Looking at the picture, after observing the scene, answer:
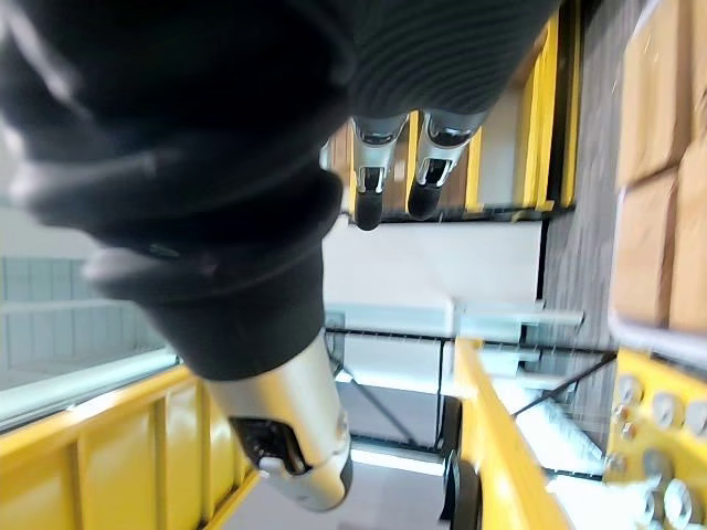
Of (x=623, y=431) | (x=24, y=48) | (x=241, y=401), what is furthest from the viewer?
(x=623, y=431)

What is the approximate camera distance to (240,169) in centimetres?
5.1

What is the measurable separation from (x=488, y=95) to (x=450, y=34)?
0.090 ft

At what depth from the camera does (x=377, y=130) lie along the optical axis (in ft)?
0.480

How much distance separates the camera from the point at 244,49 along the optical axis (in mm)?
46

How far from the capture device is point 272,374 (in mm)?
73

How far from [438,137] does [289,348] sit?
4.28 inches

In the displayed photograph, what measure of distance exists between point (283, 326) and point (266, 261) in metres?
0.017

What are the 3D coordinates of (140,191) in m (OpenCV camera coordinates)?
(-0.032, -0.013, 0.052)

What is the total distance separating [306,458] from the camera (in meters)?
0.083

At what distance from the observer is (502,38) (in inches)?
3.01

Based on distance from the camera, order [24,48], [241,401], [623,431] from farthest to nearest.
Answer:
[623,431]
[241,401]
[24,48]

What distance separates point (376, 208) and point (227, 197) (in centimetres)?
15.0

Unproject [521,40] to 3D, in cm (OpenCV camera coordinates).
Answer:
(4.2, -5.7, 7.9)

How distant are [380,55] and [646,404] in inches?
46.72

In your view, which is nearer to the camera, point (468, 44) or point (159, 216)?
point (159, 216)

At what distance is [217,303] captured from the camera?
0.209 feet

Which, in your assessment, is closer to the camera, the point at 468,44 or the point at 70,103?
the point at 70,103

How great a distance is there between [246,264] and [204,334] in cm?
1.8

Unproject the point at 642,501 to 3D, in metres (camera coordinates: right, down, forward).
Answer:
(0.767, 0.578, 0.837)

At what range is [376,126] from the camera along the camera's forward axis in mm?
141

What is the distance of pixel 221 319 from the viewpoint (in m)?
0.065

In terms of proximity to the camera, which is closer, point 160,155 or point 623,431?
point 160,155
